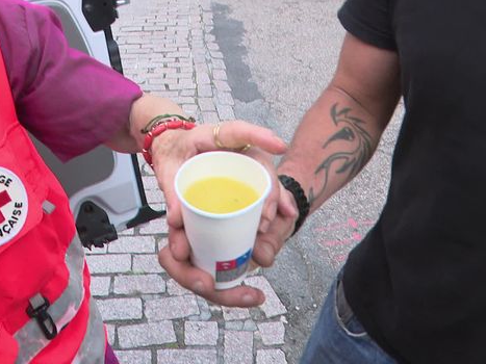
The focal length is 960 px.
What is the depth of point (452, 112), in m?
0.81
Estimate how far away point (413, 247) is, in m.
0.85
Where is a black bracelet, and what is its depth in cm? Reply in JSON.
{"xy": [298, 197], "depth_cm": 91.4}
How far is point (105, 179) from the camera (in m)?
1.21
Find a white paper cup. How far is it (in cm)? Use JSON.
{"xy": [225, 228], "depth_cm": 73.8}
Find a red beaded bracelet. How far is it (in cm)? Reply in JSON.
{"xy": [159, 131], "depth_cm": 88.0}
